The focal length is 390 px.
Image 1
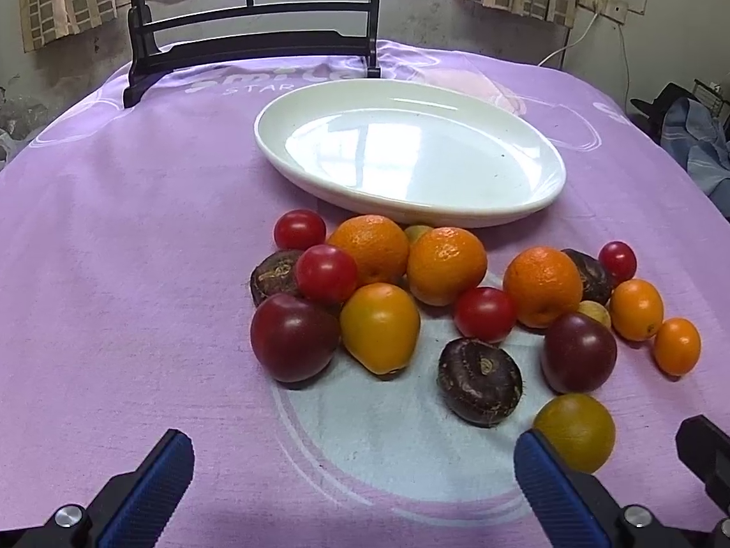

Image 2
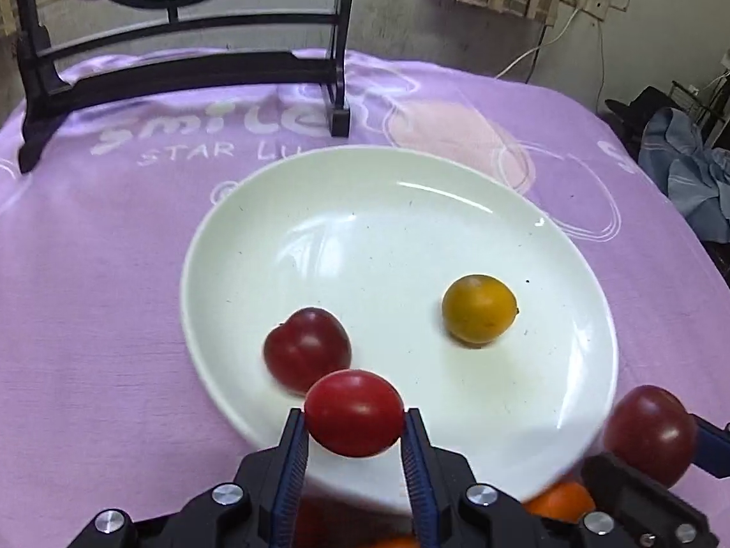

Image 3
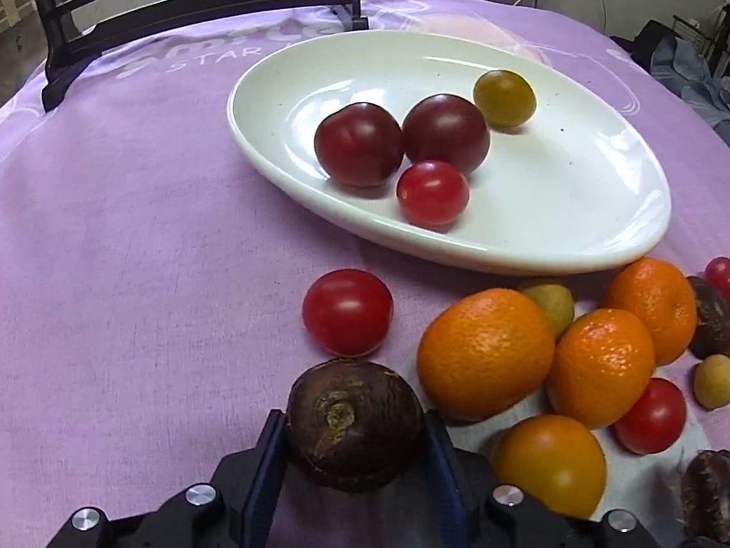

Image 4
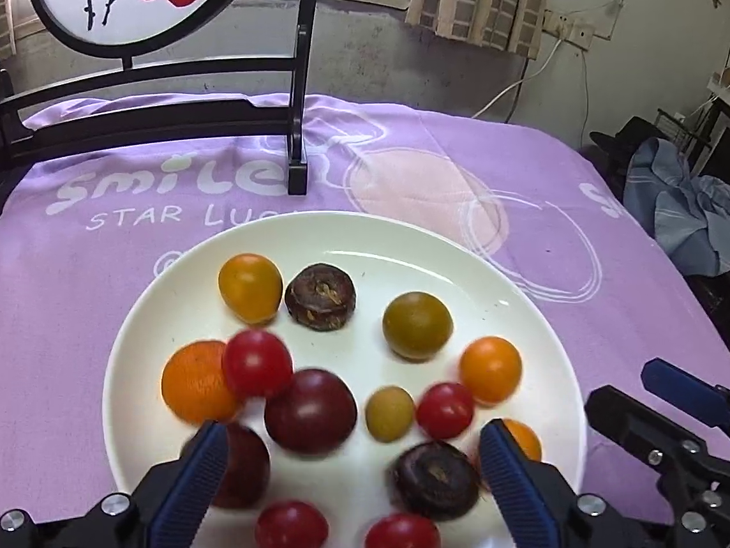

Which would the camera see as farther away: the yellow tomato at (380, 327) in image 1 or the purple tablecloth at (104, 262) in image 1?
purple tablecloth
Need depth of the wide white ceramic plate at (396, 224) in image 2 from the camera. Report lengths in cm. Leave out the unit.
27.2
